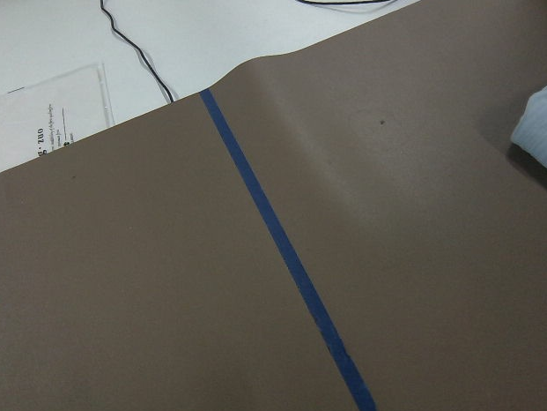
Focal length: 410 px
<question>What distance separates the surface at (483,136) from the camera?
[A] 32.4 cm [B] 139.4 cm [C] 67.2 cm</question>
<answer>[A]</answer>
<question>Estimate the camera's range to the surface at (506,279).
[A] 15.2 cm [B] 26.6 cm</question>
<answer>[B]</answer>
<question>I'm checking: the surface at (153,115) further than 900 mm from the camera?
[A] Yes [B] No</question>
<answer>[B]</answer>
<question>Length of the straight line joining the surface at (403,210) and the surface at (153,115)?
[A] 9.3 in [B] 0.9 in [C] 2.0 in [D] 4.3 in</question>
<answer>[A]</answer>
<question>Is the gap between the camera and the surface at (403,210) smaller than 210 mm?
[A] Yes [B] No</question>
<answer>[B]</answer>
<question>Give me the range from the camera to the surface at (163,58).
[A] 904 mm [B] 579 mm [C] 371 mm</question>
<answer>[B]</answer>
